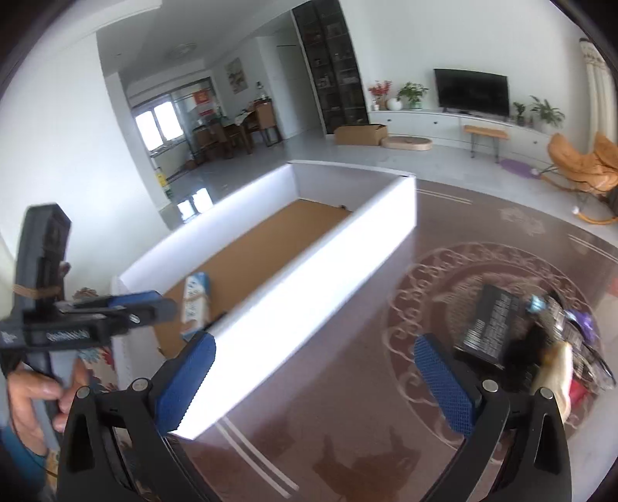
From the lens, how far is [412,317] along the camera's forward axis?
0.853 ft

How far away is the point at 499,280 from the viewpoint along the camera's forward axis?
0.845 ft

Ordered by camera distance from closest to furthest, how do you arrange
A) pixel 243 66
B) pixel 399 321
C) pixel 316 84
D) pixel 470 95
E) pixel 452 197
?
pixel 399 321, pixel 452 197, pixel 470 95, pixel 316 84, pixel 243 66

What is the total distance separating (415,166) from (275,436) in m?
2.298

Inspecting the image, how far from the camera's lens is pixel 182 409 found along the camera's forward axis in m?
0.068

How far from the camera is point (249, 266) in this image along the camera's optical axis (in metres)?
0.401

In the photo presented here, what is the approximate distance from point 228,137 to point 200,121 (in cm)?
141.0

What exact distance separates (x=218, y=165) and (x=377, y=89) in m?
3.054

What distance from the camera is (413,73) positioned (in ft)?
6.515

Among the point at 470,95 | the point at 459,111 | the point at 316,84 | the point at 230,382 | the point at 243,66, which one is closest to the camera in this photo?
the point at 230,382

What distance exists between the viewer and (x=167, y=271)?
1.278ft

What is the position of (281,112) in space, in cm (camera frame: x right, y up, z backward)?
(-56.8, 280.5, -370.8)

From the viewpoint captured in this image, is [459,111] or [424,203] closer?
[424,203]

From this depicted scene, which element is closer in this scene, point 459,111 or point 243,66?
point 459,111

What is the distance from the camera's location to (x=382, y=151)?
7.956 feet

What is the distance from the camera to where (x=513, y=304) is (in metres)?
0.192

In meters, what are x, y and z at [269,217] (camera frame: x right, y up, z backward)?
(-0.097, 0.106, -0.521)

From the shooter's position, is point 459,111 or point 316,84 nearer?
point 459,111

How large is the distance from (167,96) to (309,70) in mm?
3234

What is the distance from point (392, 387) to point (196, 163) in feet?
17.988

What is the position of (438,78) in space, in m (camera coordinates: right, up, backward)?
(1.450, 2.144, -1.807)

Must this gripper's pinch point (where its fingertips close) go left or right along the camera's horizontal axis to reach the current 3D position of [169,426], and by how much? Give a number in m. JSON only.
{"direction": "left", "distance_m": 0.050}

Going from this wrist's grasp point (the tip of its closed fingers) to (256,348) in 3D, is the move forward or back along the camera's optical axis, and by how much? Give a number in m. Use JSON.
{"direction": "forward", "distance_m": 0.091}

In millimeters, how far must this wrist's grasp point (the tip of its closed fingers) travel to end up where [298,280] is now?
98

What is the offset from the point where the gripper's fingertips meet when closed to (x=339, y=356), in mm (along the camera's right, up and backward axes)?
(28, -64, -119)

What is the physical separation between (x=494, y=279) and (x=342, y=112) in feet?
11.390

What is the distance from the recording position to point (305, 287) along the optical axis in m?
0.234
